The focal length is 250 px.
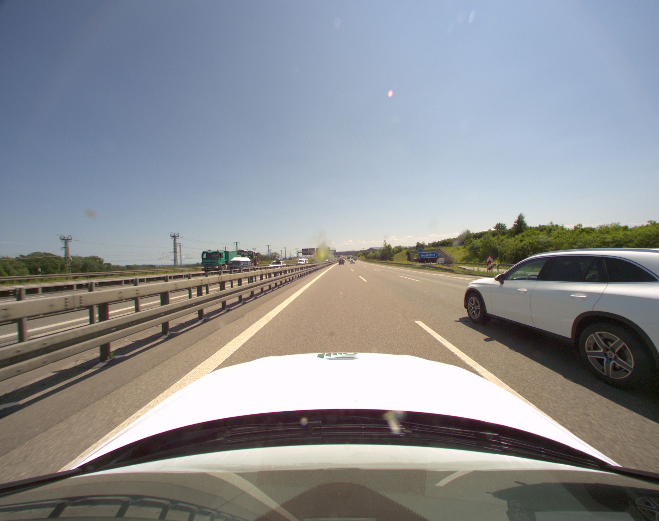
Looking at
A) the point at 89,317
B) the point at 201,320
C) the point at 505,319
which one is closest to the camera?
the point at 505,319

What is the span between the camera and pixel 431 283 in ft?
49.7

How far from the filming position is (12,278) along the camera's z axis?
20549 mm

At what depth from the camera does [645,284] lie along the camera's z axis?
2.90 metres

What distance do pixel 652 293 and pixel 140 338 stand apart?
7.77 metres

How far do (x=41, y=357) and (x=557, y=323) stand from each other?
655 centimetres

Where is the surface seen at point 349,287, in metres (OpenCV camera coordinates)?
(0.85, 1.56, 13.72)

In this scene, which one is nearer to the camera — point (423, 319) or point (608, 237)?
point (423, 319)

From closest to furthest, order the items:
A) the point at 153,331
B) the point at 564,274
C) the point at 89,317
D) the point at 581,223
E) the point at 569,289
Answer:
1. the point at 569,289
2. the point at 564,274
3. the point at 153,331
4. the point at 89,317
5. the point at 581,223

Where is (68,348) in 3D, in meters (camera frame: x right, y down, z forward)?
(-3.21, 1.06, 2.98)

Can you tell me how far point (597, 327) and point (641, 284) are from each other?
667mm

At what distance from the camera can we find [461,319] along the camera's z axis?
612cm

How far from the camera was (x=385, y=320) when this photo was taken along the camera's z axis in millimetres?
6201

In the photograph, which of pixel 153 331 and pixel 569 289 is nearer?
pixel 569 289

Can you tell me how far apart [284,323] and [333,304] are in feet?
9.23

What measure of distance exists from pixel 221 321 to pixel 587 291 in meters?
7.09

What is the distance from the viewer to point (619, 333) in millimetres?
2827

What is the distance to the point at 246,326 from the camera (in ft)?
18.8

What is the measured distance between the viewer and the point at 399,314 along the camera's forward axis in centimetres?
680

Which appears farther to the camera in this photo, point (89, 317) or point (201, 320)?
point (89, 317)

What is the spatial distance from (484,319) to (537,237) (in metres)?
44.7

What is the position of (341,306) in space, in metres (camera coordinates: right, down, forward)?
(0.26, 1.53, 8.10)

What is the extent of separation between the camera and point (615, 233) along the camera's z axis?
25.3 metres
